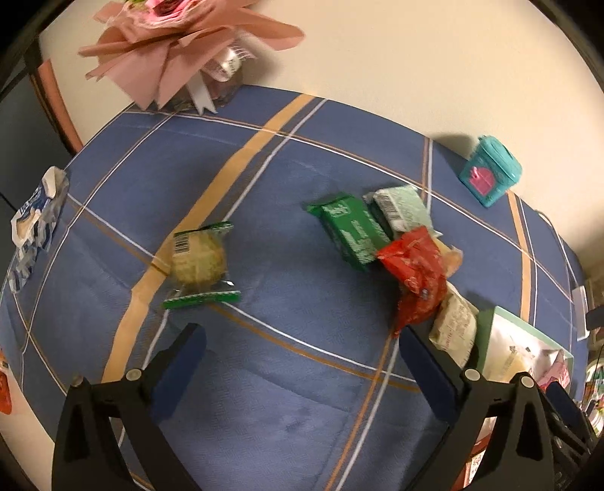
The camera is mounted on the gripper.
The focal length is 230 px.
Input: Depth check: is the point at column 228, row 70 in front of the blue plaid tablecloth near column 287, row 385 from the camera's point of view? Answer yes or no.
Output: no
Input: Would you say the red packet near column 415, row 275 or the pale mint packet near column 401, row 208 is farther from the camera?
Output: the pale mint packet
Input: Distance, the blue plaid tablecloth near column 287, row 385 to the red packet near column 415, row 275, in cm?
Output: 13.4 cm
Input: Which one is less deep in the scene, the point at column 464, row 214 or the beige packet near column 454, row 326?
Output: the beige packet near column 454, row 326
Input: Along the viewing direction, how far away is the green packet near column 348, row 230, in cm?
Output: 20.0 cm
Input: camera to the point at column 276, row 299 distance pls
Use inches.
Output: 7.7 in
